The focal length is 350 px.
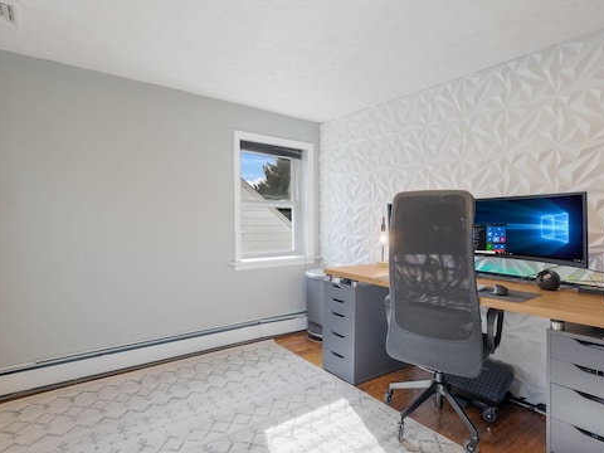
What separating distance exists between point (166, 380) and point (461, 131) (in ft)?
9.80

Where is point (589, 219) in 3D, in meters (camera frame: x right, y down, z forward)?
(1.74, -0.04, 2.03)

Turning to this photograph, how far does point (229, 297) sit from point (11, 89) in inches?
91.0

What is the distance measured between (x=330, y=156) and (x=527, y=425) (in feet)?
9.75

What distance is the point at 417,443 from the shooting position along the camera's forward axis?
1.90 metres

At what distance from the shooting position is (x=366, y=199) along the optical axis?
354 cm

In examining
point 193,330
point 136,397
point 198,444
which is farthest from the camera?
point 193,330

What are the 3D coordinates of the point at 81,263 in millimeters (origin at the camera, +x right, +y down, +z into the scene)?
(-1702, 287, 2792)

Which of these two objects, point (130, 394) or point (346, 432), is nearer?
point (346, 432)

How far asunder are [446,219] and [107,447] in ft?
7.12

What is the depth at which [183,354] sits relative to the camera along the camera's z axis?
3.20 m

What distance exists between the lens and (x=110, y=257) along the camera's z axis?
2907 mm

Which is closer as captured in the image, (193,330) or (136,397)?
(136,397)

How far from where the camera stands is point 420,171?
3009mm

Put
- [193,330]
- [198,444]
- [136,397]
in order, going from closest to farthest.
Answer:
[198,444] → [136,397] → [193,330]

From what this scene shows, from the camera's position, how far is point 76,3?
1939 mm

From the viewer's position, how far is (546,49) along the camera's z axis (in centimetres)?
219

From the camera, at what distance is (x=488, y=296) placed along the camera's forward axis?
1853 millimetres

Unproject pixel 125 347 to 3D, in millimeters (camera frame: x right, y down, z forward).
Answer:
(-1450, 1000, 2955)

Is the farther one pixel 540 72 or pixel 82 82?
pixel 82 82

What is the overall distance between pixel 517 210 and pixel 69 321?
331cm

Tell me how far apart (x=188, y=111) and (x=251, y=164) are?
0.85m

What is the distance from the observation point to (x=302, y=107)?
354cm
